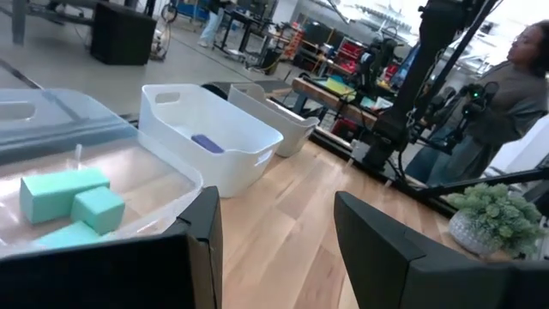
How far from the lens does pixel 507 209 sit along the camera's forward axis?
19.75 inches

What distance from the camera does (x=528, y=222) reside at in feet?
1.593

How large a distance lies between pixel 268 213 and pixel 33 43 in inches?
142.02

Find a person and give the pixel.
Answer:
(506, 94)

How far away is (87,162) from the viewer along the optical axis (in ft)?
1.077

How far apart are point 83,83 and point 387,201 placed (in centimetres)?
280.6

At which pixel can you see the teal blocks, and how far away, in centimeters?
(68, 203), 24.6 centimeters

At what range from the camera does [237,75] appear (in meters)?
4.158

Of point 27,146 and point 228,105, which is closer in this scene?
point 27,146

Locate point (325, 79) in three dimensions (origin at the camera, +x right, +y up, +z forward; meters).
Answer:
(0.373, 0.589, 2.106)

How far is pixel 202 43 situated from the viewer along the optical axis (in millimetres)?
4409

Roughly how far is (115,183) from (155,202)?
0.052m

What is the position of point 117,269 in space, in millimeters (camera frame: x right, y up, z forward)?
(-23, -16, 39)

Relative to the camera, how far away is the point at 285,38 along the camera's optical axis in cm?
406.3

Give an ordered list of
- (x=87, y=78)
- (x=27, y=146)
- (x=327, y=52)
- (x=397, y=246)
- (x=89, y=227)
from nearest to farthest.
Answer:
(x=397, y=246) → (x=89, y=227) → (x=27, y=146) → (x=87, y=78) → (x=327, y=52)

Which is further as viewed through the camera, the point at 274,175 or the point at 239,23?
the point at 239,23

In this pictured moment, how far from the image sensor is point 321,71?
3.867 metres

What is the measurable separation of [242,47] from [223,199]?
4.305 metres

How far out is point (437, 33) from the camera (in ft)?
1.842
